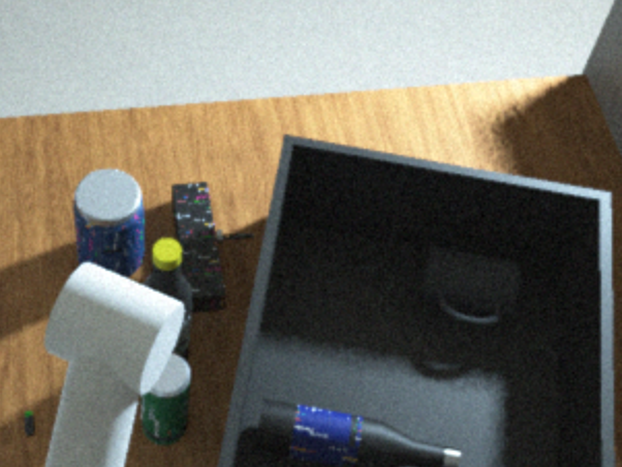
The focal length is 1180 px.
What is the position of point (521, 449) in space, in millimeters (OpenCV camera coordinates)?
(249, 255, 1423)

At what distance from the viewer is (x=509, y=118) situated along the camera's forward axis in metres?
1.716

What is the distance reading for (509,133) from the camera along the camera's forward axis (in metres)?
1.701

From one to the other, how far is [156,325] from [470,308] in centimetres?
66.0

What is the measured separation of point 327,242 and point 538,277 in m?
0.279

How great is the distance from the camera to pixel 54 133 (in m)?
1.609

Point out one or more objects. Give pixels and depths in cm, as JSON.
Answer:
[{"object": "bottle", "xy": [346, 441], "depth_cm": 134.0}, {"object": "can", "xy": [168, 403], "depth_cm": 128.1}, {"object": "jar", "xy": [108, 222], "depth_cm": 137.5}]

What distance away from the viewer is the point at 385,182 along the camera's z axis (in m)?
1.466

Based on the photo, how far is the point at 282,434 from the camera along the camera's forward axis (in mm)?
1339

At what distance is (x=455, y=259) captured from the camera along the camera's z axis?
1.479 m

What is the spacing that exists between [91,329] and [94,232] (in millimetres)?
493

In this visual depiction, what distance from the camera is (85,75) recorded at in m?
2.800

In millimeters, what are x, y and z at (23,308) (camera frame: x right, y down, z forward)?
(-356, 94, 1452)

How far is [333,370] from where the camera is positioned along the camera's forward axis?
145.2 cm
